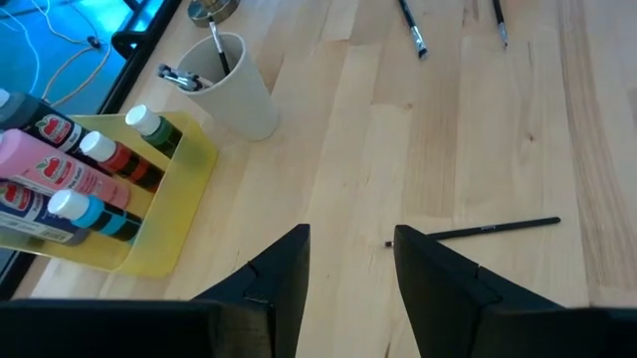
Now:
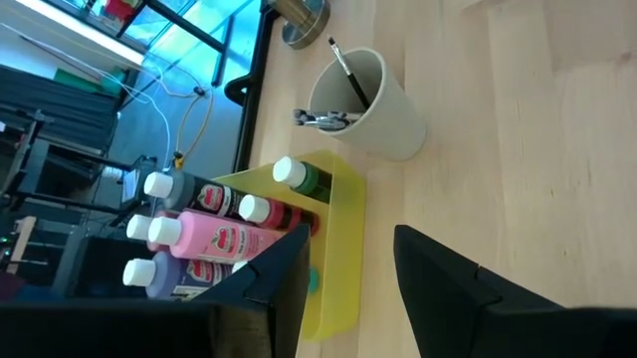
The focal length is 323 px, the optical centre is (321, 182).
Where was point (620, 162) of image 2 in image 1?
[387, 172]
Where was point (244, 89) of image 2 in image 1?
[133, 45]
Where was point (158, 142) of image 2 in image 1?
[18, 81]
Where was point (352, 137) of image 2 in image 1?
[207, 103]
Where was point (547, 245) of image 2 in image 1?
[330, 222]
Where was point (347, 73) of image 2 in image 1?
[219, 50]
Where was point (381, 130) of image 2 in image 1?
[232, 104]
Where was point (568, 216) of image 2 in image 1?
[348, 203]
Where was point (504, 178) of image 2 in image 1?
[318, 170]
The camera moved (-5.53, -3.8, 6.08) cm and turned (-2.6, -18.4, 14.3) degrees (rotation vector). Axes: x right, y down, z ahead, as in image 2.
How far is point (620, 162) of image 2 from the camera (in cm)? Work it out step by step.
In image 1: (387, 172)
Lens distortion: small
Corrected for the turn = (387, 172) rotated by (2.6, 18.4, -14.3) degrees = (499, 123)
Shift in x = 499 − 620 = -121 px
Pixels from centre = 499 − 321 = 178 px
Depth = (focal length × move right − pixels from centre × move ahead) / shift = (323 × (-5.53) − 178 × 6.08) / (-121) = (-1786.19 − 1082.24) / (-121) = -2868.43 / (-121) = 23.7 cm
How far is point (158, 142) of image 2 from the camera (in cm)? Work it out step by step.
In image 1: (18, 81)
Lens distortion: small
Corrected for the turn = (18, 81) rotated by (2.6, 18.4, -14.3) degrees = (157, 139)
Shift in y = 139 − 142 = -3 px, too small to triangulate
Estimated depth ≈ 336.5 cm
